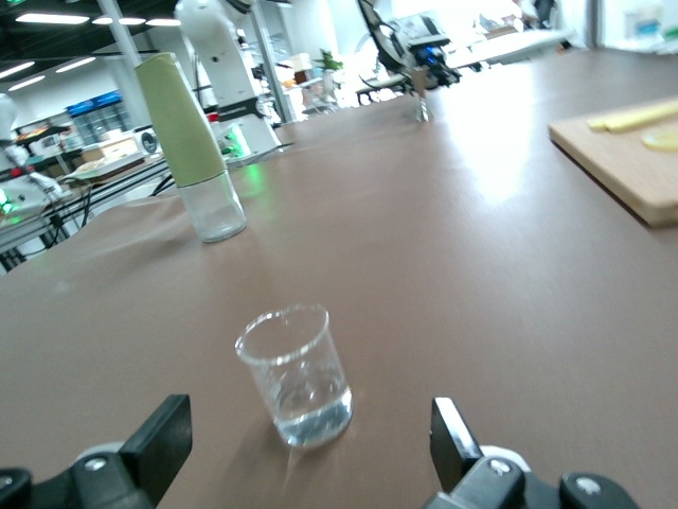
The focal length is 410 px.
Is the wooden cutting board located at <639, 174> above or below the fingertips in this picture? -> above
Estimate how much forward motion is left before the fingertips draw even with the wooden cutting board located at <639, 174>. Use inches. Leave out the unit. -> 8.2
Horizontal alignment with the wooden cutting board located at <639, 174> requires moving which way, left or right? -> right
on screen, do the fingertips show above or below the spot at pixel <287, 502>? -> above
